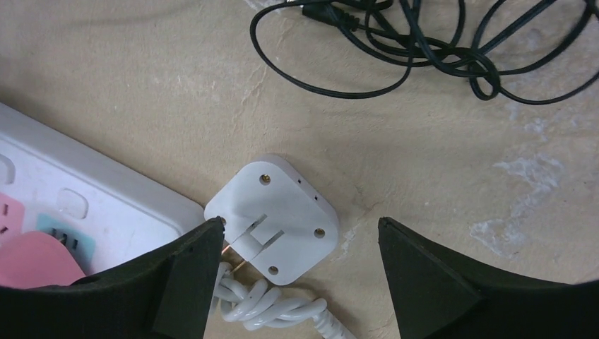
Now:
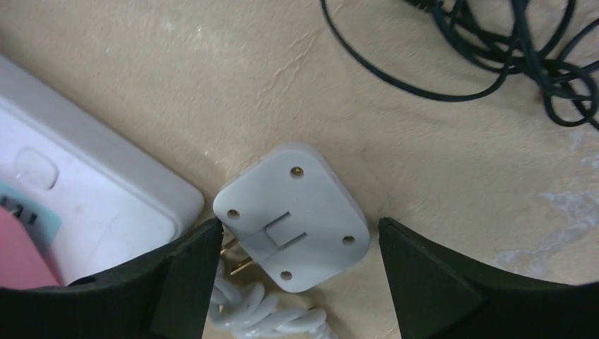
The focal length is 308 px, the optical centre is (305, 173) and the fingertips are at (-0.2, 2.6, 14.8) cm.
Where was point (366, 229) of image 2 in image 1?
[334, 221]
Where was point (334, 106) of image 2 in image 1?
[294, 119]
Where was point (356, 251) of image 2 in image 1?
[327, 242]
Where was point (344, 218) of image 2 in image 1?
[311, 214]
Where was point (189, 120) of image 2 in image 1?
[183, 150]
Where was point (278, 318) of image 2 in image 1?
[280, 308]
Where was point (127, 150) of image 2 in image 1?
[138, 180]
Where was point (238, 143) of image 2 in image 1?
[224, 163]
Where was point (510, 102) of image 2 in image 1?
[442, 88]
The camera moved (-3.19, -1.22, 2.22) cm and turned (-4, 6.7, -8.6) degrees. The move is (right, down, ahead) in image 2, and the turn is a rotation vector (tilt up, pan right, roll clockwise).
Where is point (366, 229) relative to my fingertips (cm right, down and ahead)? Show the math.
Match in image 1: (334, 221)
Lens distortion: small
Without the rotation = (334, 221) rotated by (4, -6.7, 8.6) degrees = (292, 200)
Parallax in x = 292 − 366 = -74 px
Pixels from centre = 292 − 305 = -13 px
Depth = (focal length × move right − pixels from centre × move ahead) / parallax = (308 × (-3.19) − (-13) × 2.22) / (-74) = (-982.52 − (-28.86)) / (-74) = -953.66 / (-74) = 12.9 cm
Right of the camera = (x − centre x) × depth / focal length = (366 − 305) × 12.9 / 308 = 2.6 cm
Down from the camera = (y − centre y) × depth / focal length = (229 − 173) × 12.9 / 308 = 2.3 cm
From the fingertips = (right, down, depth) − fingertips = (2.6, 2.3, 12.9) − (-0.2, 2.6, 14.8) = (2.8, -0.3, -1.9) cm
If I closed now, would that point be between the fingertips? maybe
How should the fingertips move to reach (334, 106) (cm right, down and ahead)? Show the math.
Match in image 1: (294, 119)
Lens distortion: small
Without the rotation = (294, 119) rotated by (4, -6.7, 8.6) degrees = (267, 92)
Parallax in x = 267 − 334 = -67 px
Pixels from centre = 267 − 305 = -38 px
Depth = (focal length × move right − pixels from centre × move ahead) / parallax = (308 × (-3.19) − (-38) × 2.22) / (-67) = (-982.52 − (-84.36)) / (-67) = -898.16 / (-67) = 13.4 cm
Right of the camera = (x − centre x) × depth / focal length = (334 − 305) × 13.4 / 308 = 1.3 cm
Down from the camera = (y − centre y) × depth / focal length = (106 − 173) × 13.4 / 308 = -2.9 cm
From the fingertips = (right, down, depth) − fingertips = (1.3, -2.9, 13.4) − (-0.2, 2.6, 14.8) = (1.5, -5.5, -1.4) cm
If I closed now, would that point be between the fingertips? no
